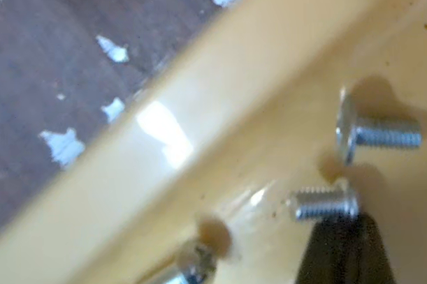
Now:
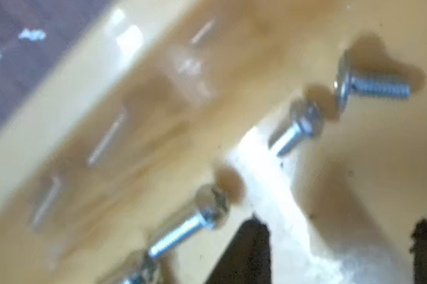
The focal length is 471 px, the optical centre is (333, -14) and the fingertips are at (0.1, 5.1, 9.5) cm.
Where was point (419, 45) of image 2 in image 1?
out of view
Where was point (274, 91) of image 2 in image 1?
[266, 137]
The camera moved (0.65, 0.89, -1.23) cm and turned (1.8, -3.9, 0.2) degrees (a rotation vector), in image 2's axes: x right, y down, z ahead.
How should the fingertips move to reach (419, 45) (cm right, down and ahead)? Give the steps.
Match in image 1: out of view, so can't triangulate
Depth by eye: about 10.3 cm
Right of the camera = (x - centre x) * depth / focal length = (419 - 333) * 10.3 / 471 = 1.9 cm
Down from the camera = (y - centre y) * depth / focal length = (45 - (-14)) * 10.3 / 471 = 1.3 cm
From the fingertips = (right, down, depth) - fingertips = (1.9, 1.3, 10.3) - (0.1, 5.1, 9.5) = (1.8, -3.8, 0.8) cm
Would the fingertips close on that exact spot? no
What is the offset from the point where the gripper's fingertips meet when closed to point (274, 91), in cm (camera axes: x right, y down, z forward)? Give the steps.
Match in image 1: (266, 137)
Lens distortion: small
Without the rotation = (266, 137) rotated by (-1.8, 3.9, -0.2) degrees = (298, 152)
Parallax in y = 152 - 91 = 61 px
Pixels from centre = 152 - (-14) = 166 px
Depth = (focal length * move down - pixels from centre * move ahead) / parallax = (471 * 0.89 - 166 * (-1.23)) / 61 = (419.19 - (-204.18)) / 61 = 623.37 / 61 = 10.2 cm
Right of the camera: about -1.3 cm
Down from the camera: about 2.1 cm
From the fingertips = (right, down, depth) - fingertips = (-1.3, 2.1, 10.2) - (0.1, 5.1, 9.5) = (-1.4, -3.0, 0.7) cm
Would the fingertips close on that exact spot? no
